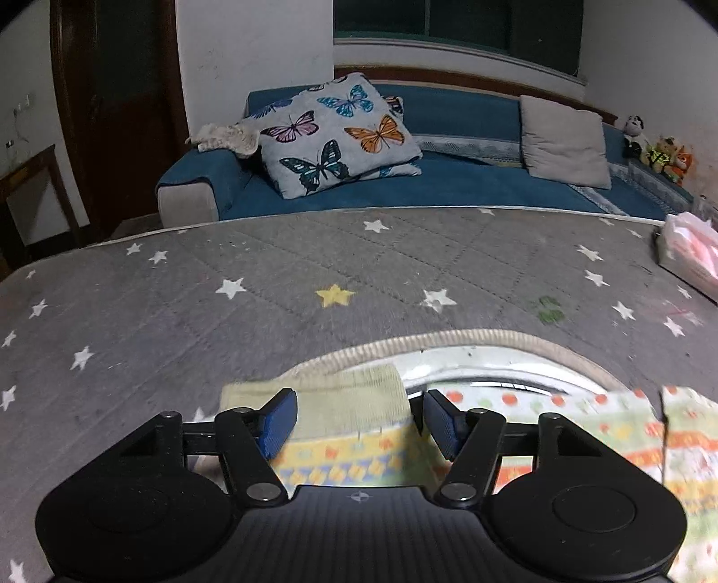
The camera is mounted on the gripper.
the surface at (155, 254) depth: 293 millimeters
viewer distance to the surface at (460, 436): 100 millimeters
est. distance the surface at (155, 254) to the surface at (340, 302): 211 millimeters
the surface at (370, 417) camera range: 174 millimeters
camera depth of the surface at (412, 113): 1396 millimeters
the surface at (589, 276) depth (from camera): 271 millimeters
